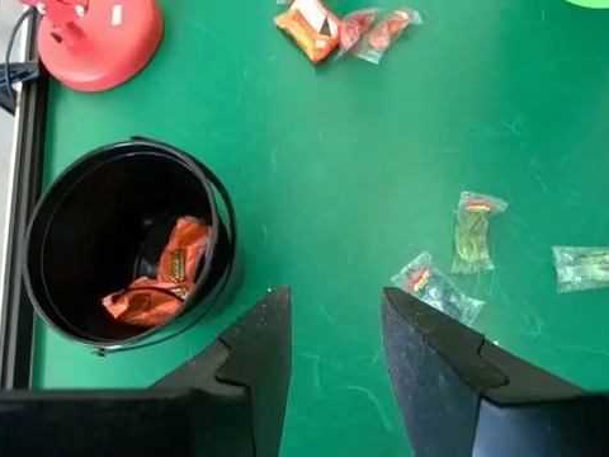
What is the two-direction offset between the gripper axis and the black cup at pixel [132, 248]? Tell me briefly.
Shift 169 millimeters left and 90 millimeters down.
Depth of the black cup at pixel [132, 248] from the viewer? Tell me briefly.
I'd say 385 millimeters.
